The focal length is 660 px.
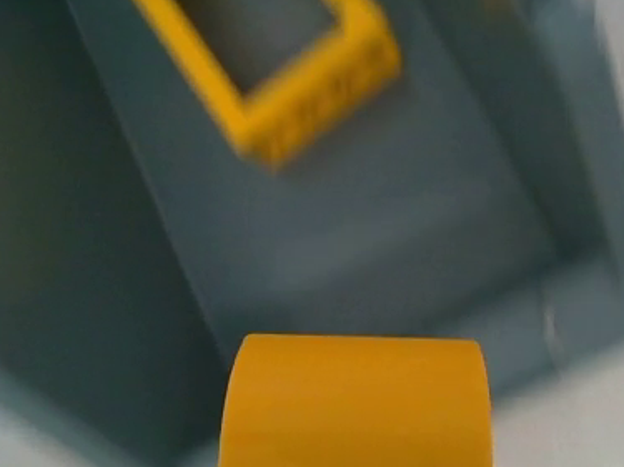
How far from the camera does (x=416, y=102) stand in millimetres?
240

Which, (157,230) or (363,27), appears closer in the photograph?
(363,27)

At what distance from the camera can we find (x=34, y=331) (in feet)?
0.547

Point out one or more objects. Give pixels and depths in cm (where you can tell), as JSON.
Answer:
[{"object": "yellow rounded brick", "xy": [355, 431], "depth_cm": 7.1}, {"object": "grey bin", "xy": [604, 148]}]

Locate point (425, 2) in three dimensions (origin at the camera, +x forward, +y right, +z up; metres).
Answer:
(0.239, 0.041, 0.084)

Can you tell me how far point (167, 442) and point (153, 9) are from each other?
149 millimetres

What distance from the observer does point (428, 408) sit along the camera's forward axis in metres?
0.072

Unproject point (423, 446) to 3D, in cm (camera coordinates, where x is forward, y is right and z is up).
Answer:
(7.0, 1.2, -2.3)

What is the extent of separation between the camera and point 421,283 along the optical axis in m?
0.230

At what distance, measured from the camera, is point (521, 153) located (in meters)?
0.216

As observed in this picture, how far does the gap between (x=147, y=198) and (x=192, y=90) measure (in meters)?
0.047

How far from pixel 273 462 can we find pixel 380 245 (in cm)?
17.0

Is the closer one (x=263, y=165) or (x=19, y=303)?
(x=19, y=303)

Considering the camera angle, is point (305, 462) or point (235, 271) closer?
point (305, 462)

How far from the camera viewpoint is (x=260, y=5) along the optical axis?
25.6 cm

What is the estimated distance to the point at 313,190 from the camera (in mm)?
246

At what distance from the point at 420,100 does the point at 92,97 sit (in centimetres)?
12.8

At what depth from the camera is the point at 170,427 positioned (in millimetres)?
196
